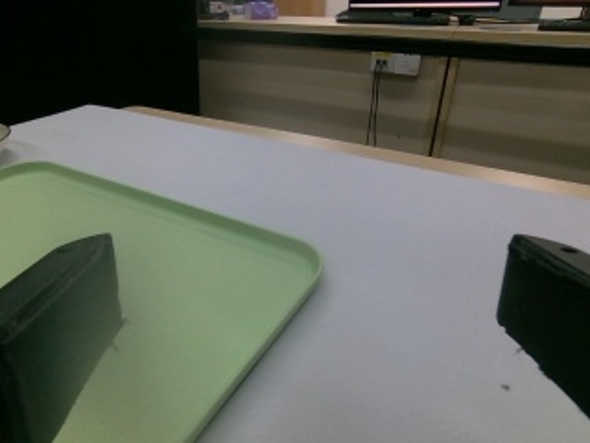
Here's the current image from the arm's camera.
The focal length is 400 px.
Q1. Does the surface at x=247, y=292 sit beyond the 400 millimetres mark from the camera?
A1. Nope

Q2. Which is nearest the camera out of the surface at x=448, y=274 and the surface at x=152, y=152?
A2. The surface at x=448, y=274

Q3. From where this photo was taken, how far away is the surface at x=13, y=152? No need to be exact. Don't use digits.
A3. Four hundred ninety-one millimetres

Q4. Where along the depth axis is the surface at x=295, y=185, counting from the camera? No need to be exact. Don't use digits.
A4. Four hundred twenty-three millimetres

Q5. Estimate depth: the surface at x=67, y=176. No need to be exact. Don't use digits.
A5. Four hundred fifteen millimetres

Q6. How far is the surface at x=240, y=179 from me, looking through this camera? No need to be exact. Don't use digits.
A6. Four hundred thirty-two millimetres

